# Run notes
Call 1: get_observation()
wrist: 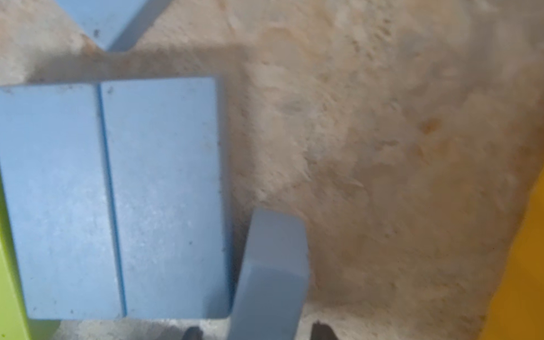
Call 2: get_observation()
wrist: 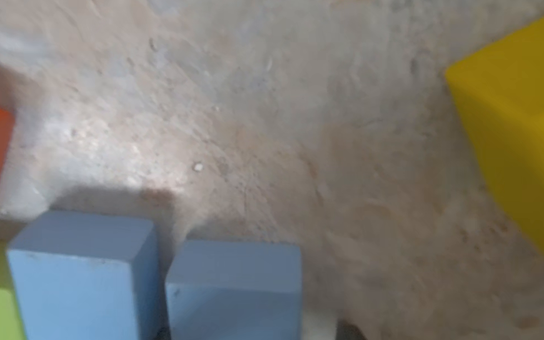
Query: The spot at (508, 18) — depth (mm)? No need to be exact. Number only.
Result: 68
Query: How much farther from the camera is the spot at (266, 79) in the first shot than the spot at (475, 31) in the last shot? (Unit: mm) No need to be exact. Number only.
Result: 31
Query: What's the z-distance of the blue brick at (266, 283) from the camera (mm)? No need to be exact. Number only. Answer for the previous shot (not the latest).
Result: 88
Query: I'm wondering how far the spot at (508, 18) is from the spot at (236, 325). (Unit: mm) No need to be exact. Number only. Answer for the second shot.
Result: 78
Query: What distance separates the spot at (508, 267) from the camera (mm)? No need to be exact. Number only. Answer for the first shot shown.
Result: 105
